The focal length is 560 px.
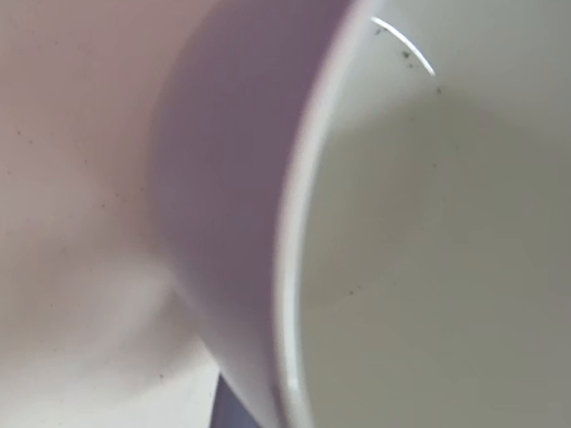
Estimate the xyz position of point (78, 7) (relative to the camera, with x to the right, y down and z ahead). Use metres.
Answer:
(-0.045, -0.043, 0.117)

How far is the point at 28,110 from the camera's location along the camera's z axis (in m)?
0.116

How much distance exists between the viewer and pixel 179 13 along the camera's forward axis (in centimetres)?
12.7

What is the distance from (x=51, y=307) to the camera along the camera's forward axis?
0.127 meters

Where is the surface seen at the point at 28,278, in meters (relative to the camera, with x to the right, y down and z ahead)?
(-0.060, 0.014, 0.123)

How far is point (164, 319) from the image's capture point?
13.9 centimetres

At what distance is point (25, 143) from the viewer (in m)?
0.117

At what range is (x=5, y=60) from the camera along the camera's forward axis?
0.369ft

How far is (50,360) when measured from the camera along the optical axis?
12.9cm

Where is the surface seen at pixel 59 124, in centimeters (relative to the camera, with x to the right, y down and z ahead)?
(-5.1, -1.9, 12.0)

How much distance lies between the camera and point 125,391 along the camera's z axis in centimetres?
13.8

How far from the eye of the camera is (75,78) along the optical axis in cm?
12.0
